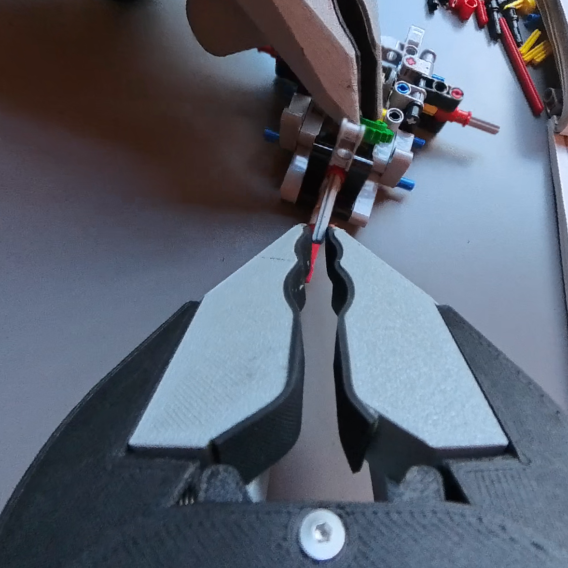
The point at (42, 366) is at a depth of fifteen centimetres.
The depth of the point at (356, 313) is nine centimetres.
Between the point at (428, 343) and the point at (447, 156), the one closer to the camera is the point at (428, 343).
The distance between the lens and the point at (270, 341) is nine centimetres.
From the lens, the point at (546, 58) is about twenty centimetres away.
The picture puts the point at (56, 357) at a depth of fifteen centimetres.
